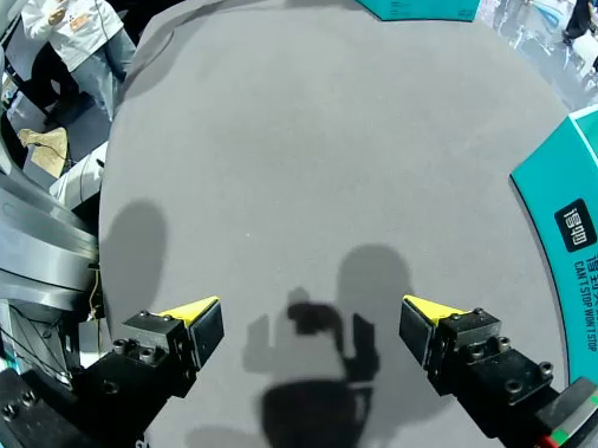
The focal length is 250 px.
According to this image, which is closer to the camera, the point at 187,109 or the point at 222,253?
the point at 222,253

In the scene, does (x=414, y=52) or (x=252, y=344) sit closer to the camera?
(x=252, y=344)

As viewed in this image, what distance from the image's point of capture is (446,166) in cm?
27.1

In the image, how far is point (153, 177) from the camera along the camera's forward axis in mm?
325

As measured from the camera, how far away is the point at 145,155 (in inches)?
13.46

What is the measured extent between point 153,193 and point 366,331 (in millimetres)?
328

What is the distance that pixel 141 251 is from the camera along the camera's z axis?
0.291m

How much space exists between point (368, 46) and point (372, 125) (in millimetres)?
199

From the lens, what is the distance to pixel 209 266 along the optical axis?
0.895 ft

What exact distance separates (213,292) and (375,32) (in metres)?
0.526

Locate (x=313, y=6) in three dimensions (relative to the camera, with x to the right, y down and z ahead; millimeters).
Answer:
(27, -519, 431)

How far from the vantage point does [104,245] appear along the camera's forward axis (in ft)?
0.997

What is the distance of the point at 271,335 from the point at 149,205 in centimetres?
24.1

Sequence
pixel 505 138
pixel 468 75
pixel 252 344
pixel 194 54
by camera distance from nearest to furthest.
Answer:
pixel 252 344 → pixel 505 138 → pixel 468 75 → pixel 194 54

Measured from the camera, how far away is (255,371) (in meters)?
0.231

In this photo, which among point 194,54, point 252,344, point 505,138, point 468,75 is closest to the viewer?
point 252,344

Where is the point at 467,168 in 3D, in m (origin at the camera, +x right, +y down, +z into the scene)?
(0.217, -0.070, 0.266)

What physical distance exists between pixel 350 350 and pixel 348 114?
290mm

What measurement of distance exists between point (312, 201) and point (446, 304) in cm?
18.9

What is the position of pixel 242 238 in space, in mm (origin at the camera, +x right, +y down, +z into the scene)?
(-63, 16, 278)

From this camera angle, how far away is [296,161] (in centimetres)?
29.9

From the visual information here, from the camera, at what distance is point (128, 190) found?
0.326 meters

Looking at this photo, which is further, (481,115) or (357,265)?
(481,115)
